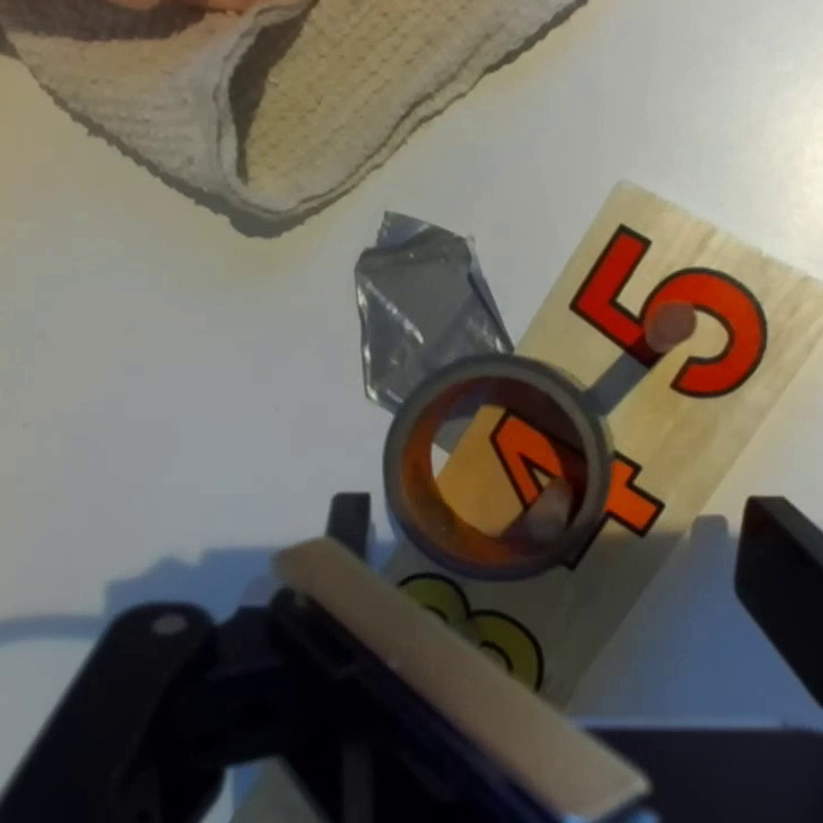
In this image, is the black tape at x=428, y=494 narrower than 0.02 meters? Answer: nope
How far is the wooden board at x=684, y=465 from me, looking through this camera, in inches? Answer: Estimated at 7.4 inches.
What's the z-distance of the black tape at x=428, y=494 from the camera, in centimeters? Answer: Around 19.3 centimeters.
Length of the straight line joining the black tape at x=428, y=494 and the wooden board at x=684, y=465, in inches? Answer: Roughly 2.3 inches in a straight line.
